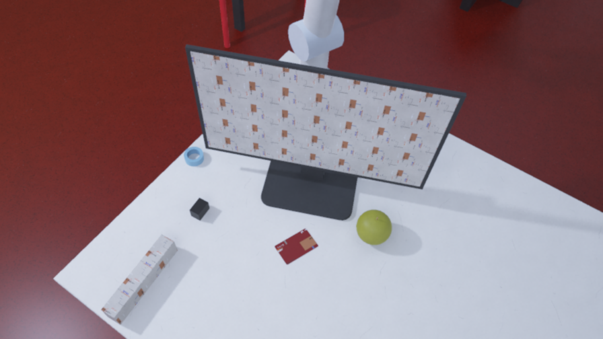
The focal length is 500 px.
Q1. What's the depth to the monitor at (319, 126) in m? Tell me briefly.
A1. Depth: 1.021 m.

Q2. Estimate the camera's range to the box at (140, 280). Give it in m. Tell me briefly.
A2. Maybe 1.014 m.

Q3. Which is nearer to us in this shot, the card at (296, 246) or the surface at (188, 97)? Answer in a sentence.
A3. The card at (296, 246) is in front.

Q4. For the log: distance between the surface at (341, 261) and the card at (296, 246) in m? Tell me briefly.
A4. Approximately 0.106 m.

Q5. Looking at this photo, what's the depth of the surface at (292, 179) in m? Tell me briefly.
A5. 1.209 m or so.

Q6. Can you see whether the surface at (341, 261) or the surface at (287, 90) is farther from the camera? Answer in a sentence.
A6. It's the surface at (341, 261).

Q7. So how far away from us is the surface at (236, 141) in this picture in m? Answer in a sentence.
A7. The depth is 1.123 m.

